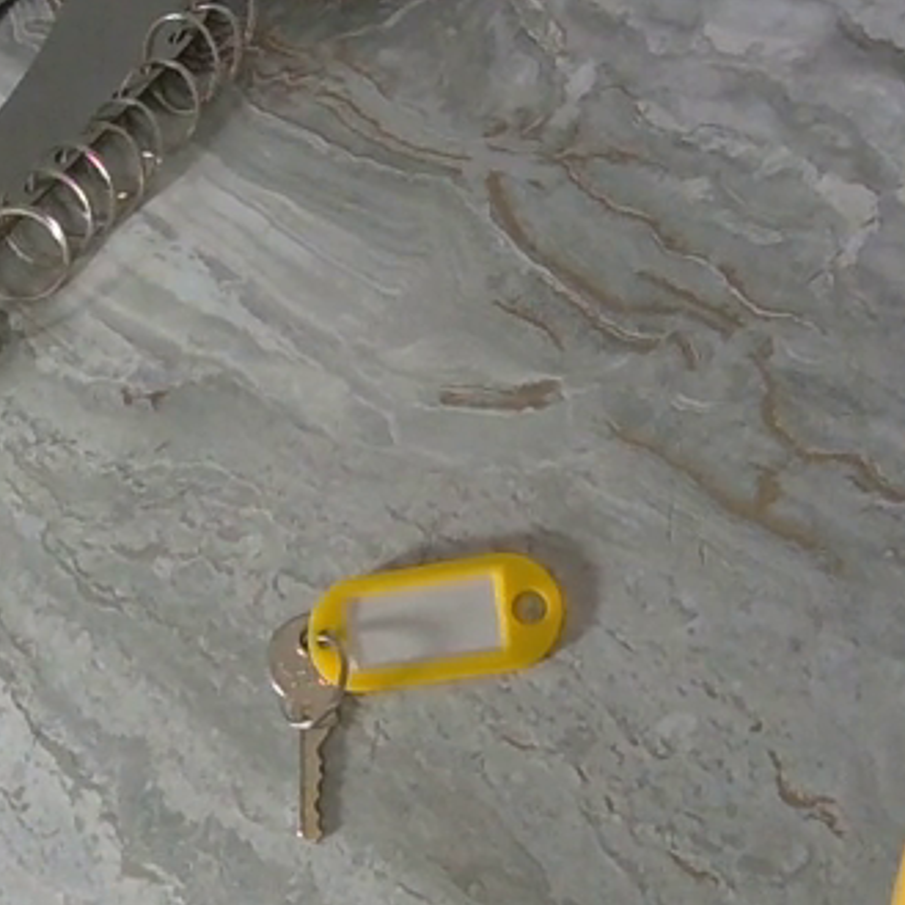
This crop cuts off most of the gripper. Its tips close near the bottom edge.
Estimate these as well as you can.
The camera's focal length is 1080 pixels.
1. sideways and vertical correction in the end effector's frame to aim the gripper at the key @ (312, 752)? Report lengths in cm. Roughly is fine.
To center the key @ (312, 752) on the tool axis, the gripper moves 1 cm to the left and 6 cm down.
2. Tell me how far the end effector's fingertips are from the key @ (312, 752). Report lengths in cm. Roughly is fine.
Around 11 cm to the key @ (312, 752).
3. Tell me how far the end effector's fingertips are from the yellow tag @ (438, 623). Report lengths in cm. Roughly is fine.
Around 11 cm to the yellow tag @ (438, 623).
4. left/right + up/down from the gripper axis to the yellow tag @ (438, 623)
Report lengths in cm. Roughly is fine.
Go 1 cm to the right and 4 cm down.
